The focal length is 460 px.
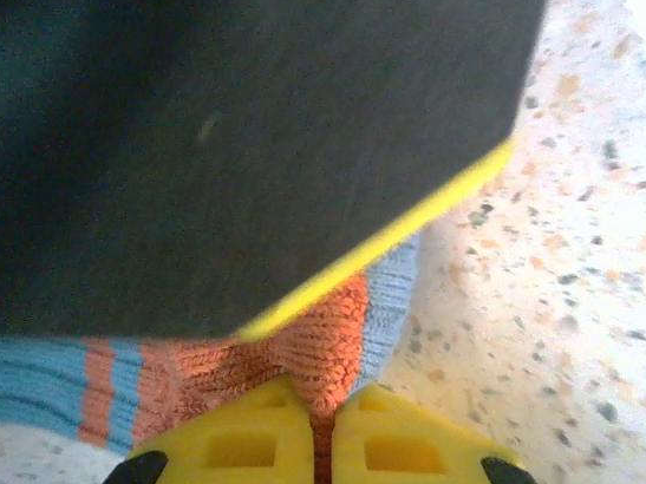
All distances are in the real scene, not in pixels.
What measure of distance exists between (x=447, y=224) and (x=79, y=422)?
12.0cm

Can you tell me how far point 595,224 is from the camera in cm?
8.3

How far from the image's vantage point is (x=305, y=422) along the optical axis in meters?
0.073

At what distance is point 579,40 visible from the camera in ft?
0.277

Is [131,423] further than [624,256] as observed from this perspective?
Yes

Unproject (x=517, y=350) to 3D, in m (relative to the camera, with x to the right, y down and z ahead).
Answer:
(0.037, 0.021, 0.088)

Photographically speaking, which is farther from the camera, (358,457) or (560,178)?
(560,178)

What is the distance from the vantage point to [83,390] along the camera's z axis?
133 mm

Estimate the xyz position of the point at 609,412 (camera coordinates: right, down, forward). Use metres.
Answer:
(0.051, 0.030, 0.081)

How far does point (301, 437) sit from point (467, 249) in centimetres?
4.9

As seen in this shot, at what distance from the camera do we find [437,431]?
70mm

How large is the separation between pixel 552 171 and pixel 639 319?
3.0 centimetres

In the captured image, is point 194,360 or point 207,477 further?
point 194,360

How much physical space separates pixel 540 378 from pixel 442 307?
0.022m

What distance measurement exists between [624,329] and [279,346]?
0.062m

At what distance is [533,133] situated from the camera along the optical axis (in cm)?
8.7

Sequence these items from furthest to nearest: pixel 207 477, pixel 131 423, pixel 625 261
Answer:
pixel 131 423, pixel 625 261, pixel 207 477

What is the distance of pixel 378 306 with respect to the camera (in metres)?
0.086

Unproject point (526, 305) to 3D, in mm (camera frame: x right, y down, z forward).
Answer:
(38, 12, 87)

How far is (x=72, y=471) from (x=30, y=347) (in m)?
0.041

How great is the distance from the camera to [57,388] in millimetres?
138

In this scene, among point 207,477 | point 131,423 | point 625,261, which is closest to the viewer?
point 207,477

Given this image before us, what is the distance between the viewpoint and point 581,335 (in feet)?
0.273
